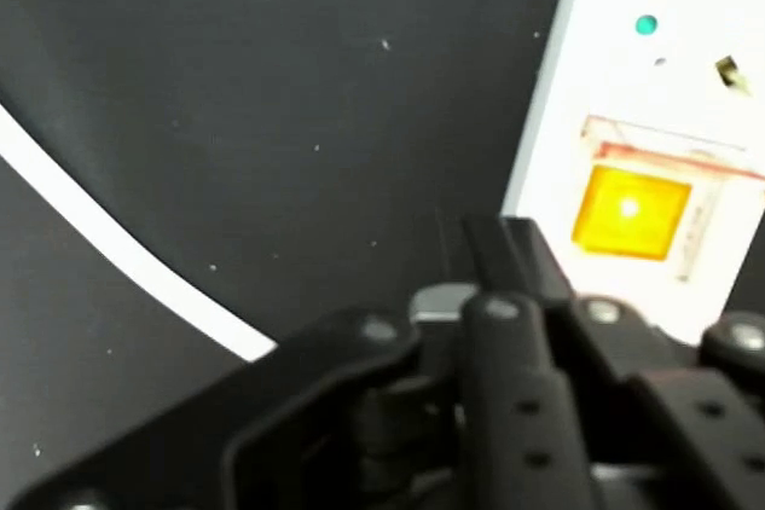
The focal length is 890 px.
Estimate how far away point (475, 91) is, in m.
0.224
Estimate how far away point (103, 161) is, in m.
0.253
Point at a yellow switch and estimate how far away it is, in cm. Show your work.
Pixel: (631, 207)
Edge pixels: (581, 205), (678, 226)
Size in pixels = sqrt((678 - 581)**2 + (226 - 205)**2) = 99 px
True size ~ 2.1 cm
Depth = focal length * true size / size in pixels = 890 * 2.1 / 99 = 18.9 cm
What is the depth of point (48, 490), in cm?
9.0
